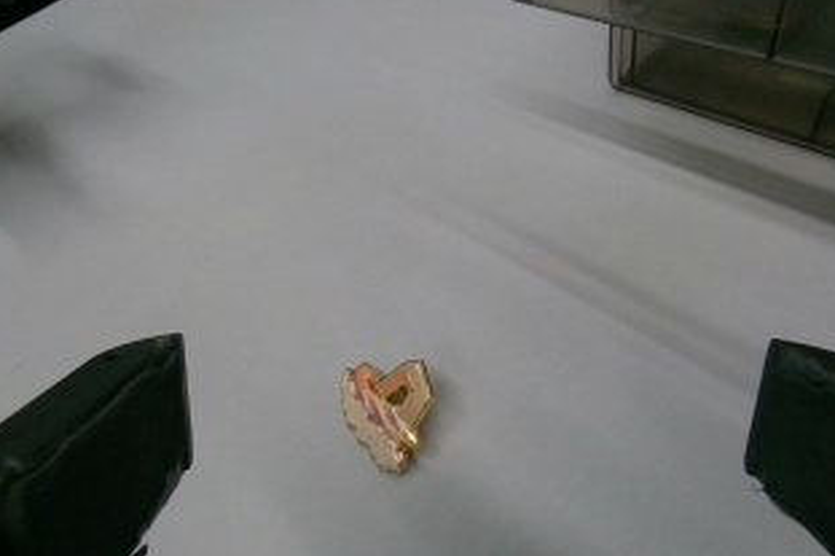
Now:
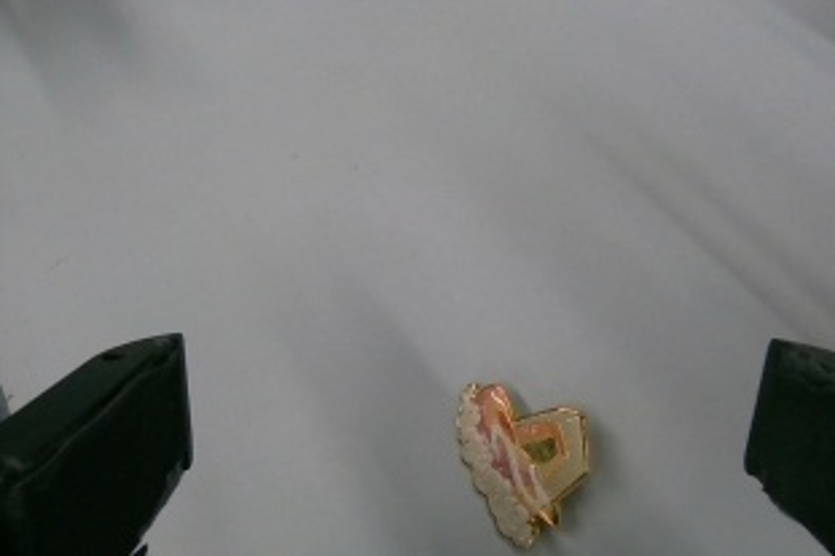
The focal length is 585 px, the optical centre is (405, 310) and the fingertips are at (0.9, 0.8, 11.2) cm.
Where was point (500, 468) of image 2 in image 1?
[374, 419]
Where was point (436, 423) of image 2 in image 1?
[321, 410]
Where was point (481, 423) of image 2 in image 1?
[357, 392]
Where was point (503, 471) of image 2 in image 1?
[376, 421]
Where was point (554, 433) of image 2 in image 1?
[405, 379]
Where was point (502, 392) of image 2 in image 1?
[367, 367]
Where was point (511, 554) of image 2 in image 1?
[390, 482]
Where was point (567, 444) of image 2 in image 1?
[414, 383]
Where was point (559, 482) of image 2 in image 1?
[413, 411]
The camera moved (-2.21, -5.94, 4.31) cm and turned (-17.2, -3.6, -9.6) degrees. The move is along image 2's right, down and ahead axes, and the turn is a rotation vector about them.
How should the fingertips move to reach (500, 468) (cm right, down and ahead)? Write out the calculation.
Match in image 1: (374, 419)
Lens distortion: small
Corrected for the turn = (374, 419) rotated by (17.2, 3.6, 9.6) degrees = (408, 239)
Shift in y = 239 − 468 = -229 px
Pixels from centre = 239 − 310 = -71 px
Depth = (focal length × move down − pixels from centre × move ahead) / shift = (585 × (-5.94) − (-71) × 4.31) / (-229) = (-3474.9 − (-306.01)) / (-229) = -3168.89 / (-229) = 13.8 cm
Right of the camera = (x − centre x) × depth / focal length = (500 − 405) × 13.8 / 585 = 2.2 cm
Down from the camera = (y − centre y) × depth / focal length = (468 − 310) × 13.8 / 585 = 3.7 cm
Offset = (right, down, depth) − fingertips = (2.2, 3.7, 13.8) − (0.9, 0.8, 11.2) = (1.3, 2.9, 2.6) cm
Between the fingers? no
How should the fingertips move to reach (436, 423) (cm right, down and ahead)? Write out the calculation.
Match in image 1: (321, 410)
Lens distortion: small
Corrected for the turn = (321, 410) rotated by (17.2, 3.6, 9.6) degrees = (358, 221)
Shift in y = 221 − 423 = -202 px
Pixels from centre = 221 − 310 = -89 px
Depth = (focal length × move down − pixels from centre × move ahead) / shift = (585 × (-5.94) − (-89) × 4.31) / (-202) = (-3474.9 − (-383.59)) / (-202) = -3091.31 / (-202) = 15.3 cm
Right of the camera = (x − centre x) × depth / focal length = (436 − 405) × 15.3 / 585 = 0.8 cm
Down from the camera = (y − centre y) × depth / focal length = (423 − 310) × 15.3 / 585 = 3.0 cm
Offset = (right, down, depth) − fingertips = (0.8, 3.0, 15.3) − (0.9, 0.8, 11.2) = (-0.1, 2.2, 4.1) cm
Between the fingers? no
